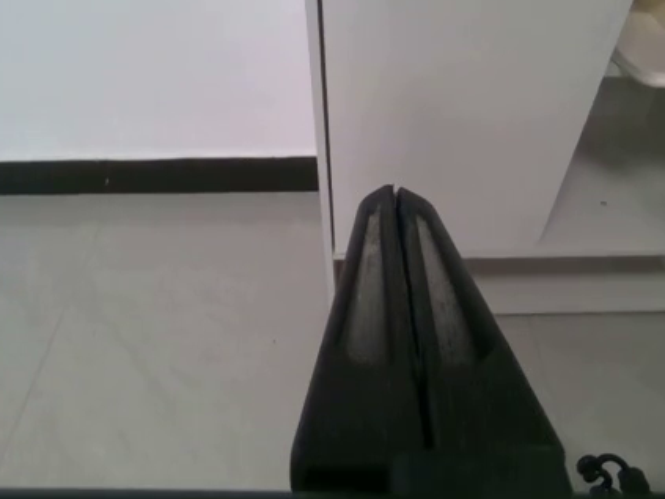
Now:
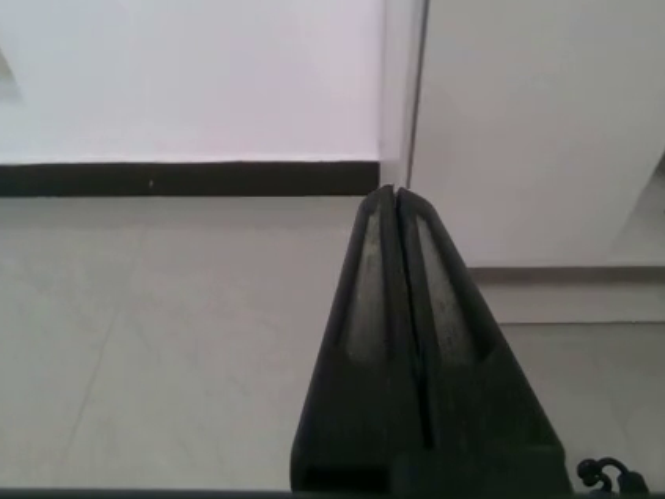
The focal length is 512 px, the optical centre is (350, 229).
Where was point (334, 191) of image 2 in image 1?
[287, 187]
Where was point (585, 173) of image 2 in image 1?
[503, 164]
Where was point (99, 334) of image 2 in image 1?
[47, 329]
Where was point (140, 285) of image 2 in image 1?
[90, 281]
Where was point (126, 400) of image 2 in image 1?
[69, 393]
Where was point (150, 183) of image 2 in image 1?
[104, 180]
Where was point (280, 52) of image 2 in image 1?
[222, 49]
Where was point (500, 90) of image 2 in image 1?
[405, 82]
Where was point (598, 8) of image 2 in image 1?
[490, 0]
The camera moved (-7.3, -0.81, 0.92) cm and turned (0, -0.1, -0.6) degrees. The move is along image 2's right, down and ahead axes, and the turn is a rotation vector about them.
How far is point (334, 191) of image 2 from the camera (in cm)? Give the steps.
Match in image 1: (287, 187)
Lens distortion: small
With the camera's turn undone = (287, 187) rotated by (0, 0.1, 0.6) degrees = (288, 186)
Parallax in x = 288 - 334 = -46 px
Pixels from centre = 288 - 350 = -62 px
Depth = (focal length · move right - pixels from centre · move ahead) / parallax = (512 · (-7.3) - (-62) · 0.92) / (-46) = (-3737.6 - (-57.04)) / (-46) = -3680.56 / (-46) = 80.0 cm
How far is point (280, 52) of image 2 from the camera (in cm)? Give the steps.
Match in image 1: (222, 49)
Lens distortion: small
With the camera's turn undone = (222, 49) rotated by (0, 0.1, 0.6) degrees = (225, 48)
Parallax in x = 225 - 280 = -55 px
Pixels from centre = 225 - 350 = -125 px
Depth = (focal length · move right - pixels from centre · move ahead) / parallax = (512 · (-7.3) - (-125) · 0.92) / (-55) = (-3737.6 - (-115)) / (-55) = -3622.6 / (-55) = 65.9 cm
